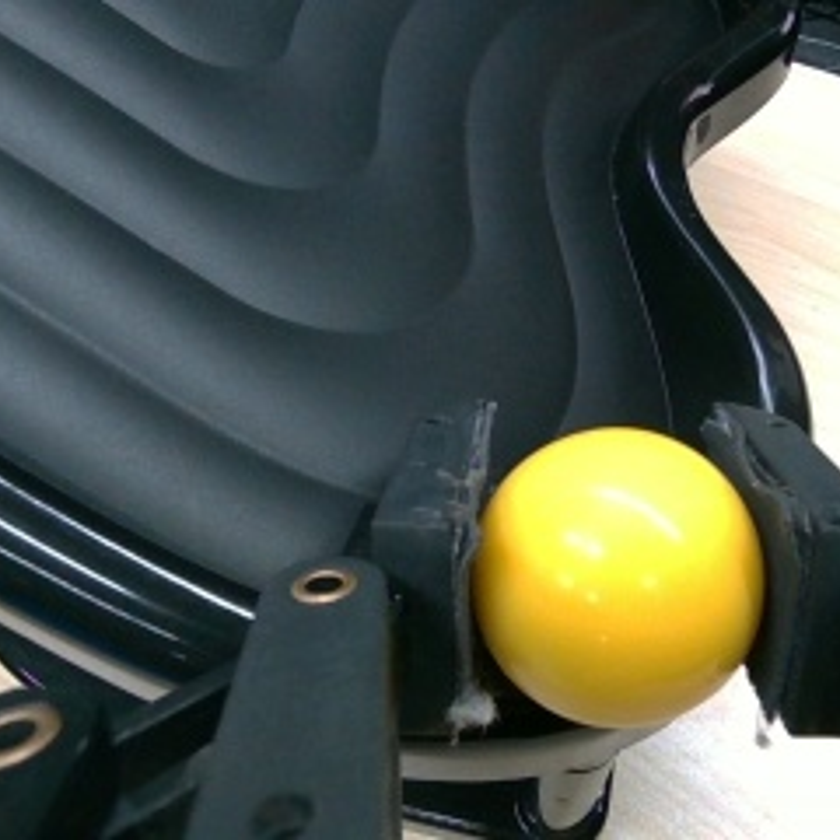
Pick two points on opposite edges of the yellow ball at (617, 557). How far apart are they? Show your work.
Real size ≈ 3.3 cm
Edges: (617, 428), (617, 726)
Size in the image = 726 − 428 = 298 px
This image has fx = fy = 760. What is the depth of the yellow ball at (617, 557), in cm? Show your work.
Depth = focal length × real size / size in the image = 760 × 3.3 / 298 = 8.4 cm
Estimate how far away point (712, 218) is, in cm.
33.8
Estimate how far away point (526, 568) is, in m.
0.080
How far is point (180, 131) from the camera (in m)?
0.134
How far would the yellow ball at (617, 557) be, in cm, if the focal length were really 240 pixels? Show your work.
Depth = focal length × real size / size in the image = 240 × 3.3 / 298 = 2.7 cm
